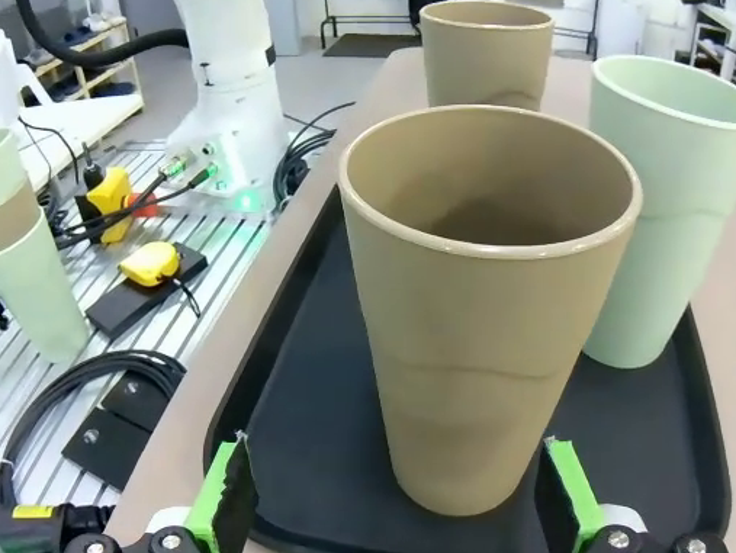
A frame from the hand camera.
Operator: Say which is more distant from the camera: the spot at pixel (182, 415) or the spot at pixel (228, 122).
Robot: the spot at pixel (228, 122)
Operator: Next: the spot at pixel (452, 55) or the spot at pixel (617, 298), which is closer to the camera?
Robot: the spot at pixel (617, 298)
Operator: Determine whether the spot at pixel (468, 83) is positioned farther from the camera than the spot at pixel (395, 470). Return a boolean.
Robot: true
